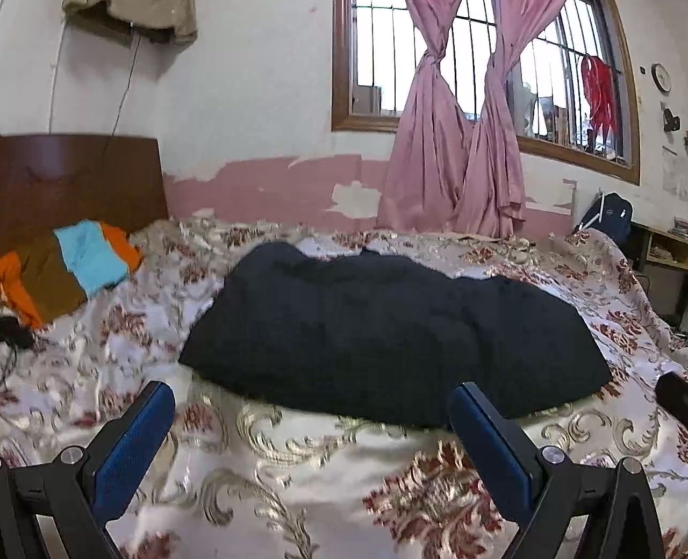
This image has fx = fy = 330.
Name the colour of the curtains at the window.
Pink

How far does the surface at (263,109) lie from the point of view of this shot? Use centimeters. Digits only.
139.2

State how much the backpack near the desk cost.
Can't tell from a photo

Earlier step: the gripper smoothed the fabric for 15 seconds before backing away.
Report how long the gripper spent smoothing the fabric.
15 seconds

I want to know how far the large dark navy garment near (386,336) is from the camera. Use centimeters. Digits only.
33.0

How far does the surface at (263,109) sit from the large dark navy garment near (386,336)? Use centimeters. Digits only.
142.1

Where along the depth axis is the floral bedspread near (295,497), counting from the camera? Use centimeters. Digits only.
24.1

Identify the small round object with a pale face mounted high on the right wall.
A wall clock

